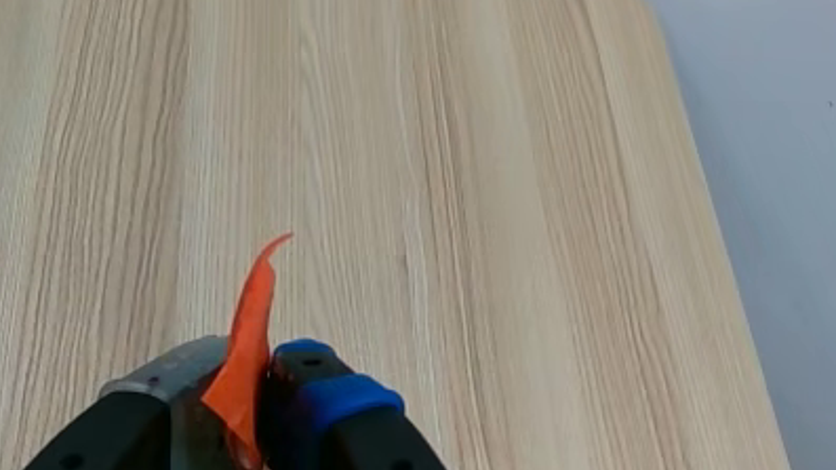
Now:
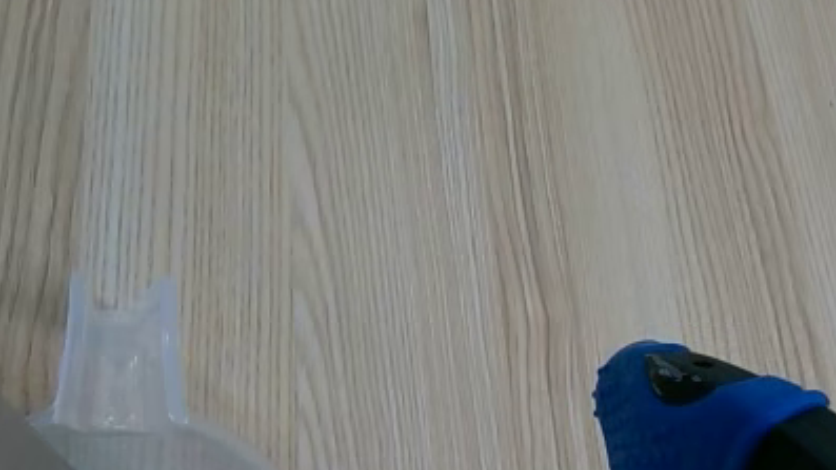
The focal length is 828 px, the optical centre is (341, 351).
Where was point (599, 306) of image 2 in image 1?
[530, 464]
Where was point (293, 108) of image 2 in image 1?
[313, 330]
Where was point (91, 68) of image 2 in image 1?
[179, 308]
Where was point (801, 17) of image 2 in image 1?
[686, 241]
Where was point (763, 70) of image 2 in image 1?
[656, 283]
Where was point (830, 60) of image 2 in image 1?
[710, 272]
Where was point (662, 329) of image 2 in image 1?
out of view
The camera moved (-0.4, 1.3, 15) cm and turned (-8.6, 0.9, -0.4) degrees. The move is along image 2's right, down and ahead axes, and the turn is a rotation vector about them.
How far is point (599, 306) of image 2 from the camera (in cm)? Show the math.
Same point in image 1: (530, 464)
Lens distortion: small
Without the rotation = (530, 464) rotated by (8.6, -0.9, 0.4) degrees = (514, 340)
Parallax in x = 514 - 599 = -85 px
Pixels from centre = 514 - 341 = 173 px
Depth = (focal length · move right - pixels from centre · move ahead) / parallax = (828 · (-0.4) - 173 · 15) / (-85) = (-331.2 - 2595) / (-85) = -2926.2 / (-85) = 34.4 cm
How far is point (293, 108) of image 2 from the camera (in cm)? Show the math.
Same point in image 1: (313, 330)
Lens distortion: small
Without the rotation = (313, 330) rotated by (8.6, -0.9, 0.4) degrees = (300, 204)
Parallax in y = 204 - 108 = 96 px
Pixels from centre = 204 - 351 = -147 px
Depth = (focal length · move down - pixels from centre · move ahead) / parallax = (828 · 1.3 - (-147) · 15) / 96 = (1076.4 - (-2205)) / 96 = 3281.4 / 96 = 34.2 cm
